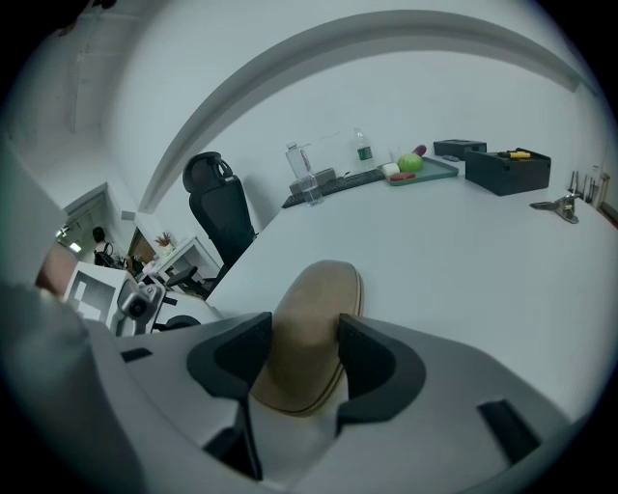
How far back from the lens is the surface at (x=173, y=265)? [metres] 1.455
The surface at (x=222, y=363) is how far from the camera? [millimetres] 50
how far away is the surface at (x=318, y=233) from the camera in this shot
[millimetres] 344
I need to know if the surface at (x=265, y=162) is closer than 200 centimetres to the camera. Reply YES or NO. YES
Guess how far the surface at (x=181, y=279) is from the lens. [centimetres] 58.8
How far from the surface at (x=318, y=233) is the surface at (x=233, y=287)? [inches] 9.0
